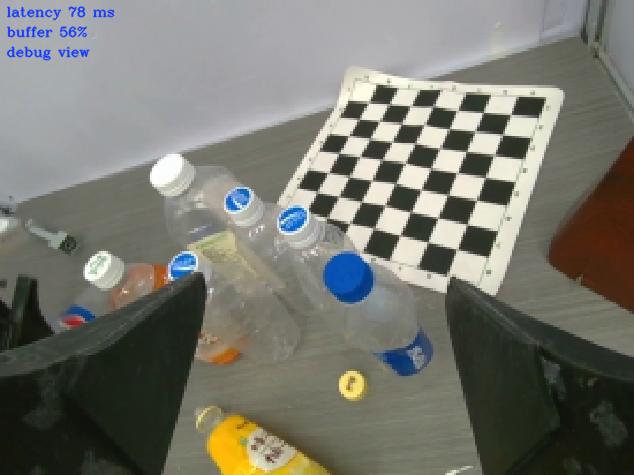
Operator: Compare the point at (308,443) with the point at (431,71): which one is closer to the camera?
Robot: The point at (308,443)
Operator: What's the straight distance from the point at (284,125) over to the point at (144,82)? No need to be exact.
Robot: About 24 cm
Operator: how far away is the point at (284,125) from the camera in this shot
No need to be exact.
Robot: About 74 cm
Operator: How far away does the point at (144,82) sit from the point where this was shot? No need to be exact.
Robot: About 71 cm
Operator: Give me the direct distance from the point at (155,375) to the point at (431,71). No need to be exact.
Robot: About 69 cm
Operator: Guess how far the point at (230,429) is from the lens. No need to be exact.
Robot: About 44 cm
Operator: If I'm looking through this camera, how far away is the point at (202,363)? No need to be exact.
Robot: About 55 cm
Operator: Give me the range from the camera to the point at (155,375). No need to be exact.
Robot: About 11 cm
